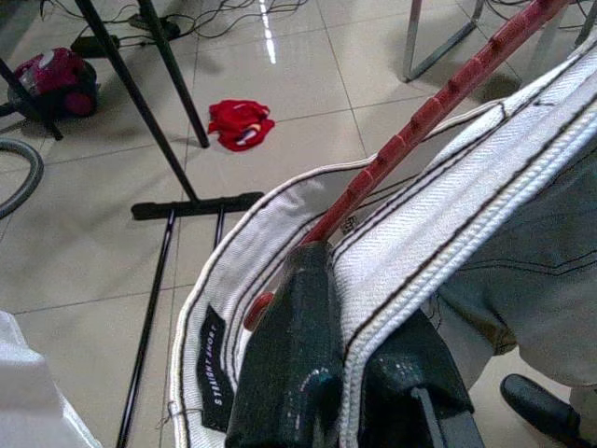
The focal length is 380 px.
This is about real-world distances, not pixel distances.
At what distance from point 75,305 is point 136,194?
0.325 m

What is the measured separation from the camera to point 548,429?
662 mm

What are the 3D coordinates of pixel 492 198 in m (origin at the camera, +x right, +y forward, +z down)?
(0.031, 0.062, -0.004)

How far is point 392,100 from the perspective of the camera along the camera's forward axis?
3.791 feet

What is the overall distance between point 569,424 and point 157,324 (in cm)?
81.3

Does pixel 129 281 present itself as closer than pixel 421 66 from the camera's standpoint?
Yes

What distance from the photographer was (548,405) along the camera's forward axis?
67.1cm

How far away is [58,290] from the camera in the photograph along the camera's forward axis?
2.951 feet

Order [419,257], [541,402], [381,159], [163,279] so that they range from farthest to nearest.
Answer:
1. [163,279]
2. [541,402]
3. [381,159]
4. [419,257]

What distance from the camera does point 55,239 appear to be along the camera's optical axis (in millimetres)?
982

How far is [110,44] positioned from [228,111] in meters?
0.459

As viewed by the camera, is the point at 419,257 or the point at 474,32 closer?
the point at 419,257

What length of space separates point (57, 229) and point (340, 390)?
3.769ft

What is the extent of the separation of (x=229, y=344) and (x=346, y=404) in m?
0.085

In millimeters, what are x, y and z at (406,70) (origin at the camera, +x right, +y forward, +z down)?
(326, 1167, -475)

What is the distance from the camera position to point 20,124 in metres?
1.263

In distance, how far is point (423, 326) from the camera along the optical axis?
0.206 ft

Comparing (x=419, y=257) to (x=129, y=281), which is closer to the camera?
(x=419, y=257)

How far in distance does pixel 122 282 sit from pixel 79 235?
0.205m

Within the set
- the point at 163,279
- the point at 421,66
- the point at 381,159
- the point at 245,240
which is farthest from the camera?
the point at 421,66

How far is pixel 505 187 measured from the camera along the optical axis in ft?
0.200

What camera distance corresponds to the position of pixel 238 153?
1.093 metres

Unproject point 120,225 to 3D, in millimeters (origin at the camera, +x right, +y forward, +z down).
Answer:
(-473, 987, 5)
